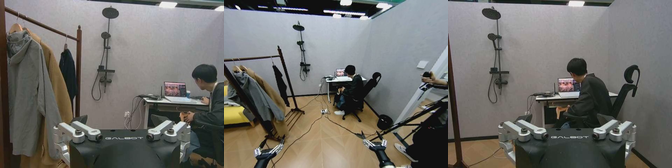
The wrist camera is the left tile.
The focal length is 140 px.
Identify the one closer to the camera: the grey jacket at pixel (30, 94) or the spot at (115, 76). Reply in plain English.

The grey jacket at pixel (30, 94).

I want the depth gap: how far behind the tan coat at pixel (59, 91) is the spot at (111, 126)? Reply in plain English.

157 cm more distance.

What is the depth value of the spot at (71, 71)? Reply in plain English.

Looks like 112 cm.

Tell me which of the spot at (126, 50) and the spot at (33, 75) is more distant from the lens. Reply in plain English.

the spot at (126, 50)

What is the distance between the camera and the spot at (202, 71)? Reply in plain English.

133 cm from the camera.

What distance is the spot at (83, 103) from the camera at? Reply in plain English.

I'd estimate 231 cm.

